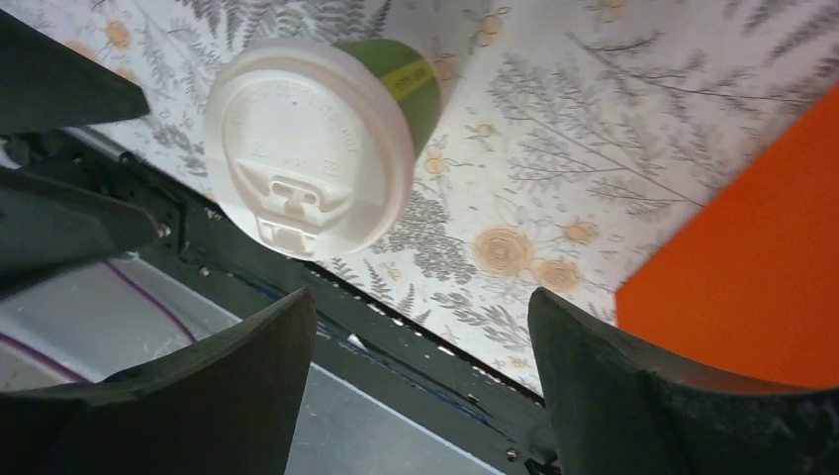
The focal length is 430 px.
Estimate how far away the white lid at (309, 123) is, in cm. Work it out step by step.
Actual span: about 8.5 cm
Edge pixels: (309, 43), (309, 259)
Apparent span = 259 - 43 = 216 px
Distance from the camera = focal length * actual span / apparent span = 430 * 8.5 / 216 = 16.9 cm
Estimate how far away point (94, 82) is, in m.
0.166
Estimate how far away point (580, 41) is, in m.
0.220
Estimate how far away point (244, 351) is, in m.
0.091
